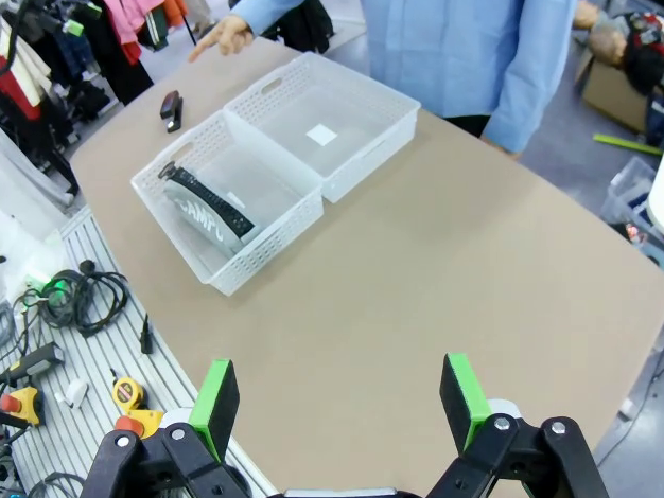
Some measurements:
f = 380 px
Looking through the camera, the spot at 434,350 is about 46.3 cm away.
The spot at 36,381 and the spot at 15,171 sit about 145.9 cm from each other.
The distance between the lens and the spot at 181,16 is 162.2 cm.
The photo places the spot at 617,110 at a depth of 165.7 cm.
